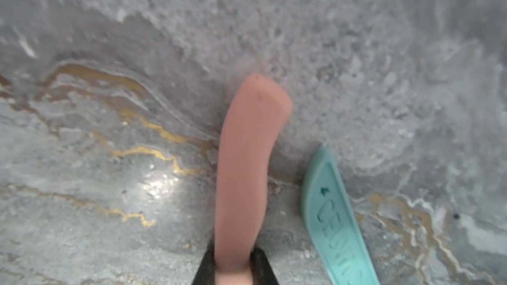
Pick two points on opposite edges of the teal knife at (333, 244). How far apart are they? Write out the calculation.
Actual span ≈ 1.9 cm
Edges: (316, 251), (362, 235)
Span in pixels = √((362 - 316)² + (251 - 235)²) = 49 px
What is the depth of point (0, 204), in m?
0.08
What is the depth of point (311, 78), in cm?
6.4
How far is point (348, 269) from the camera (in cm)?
9.2
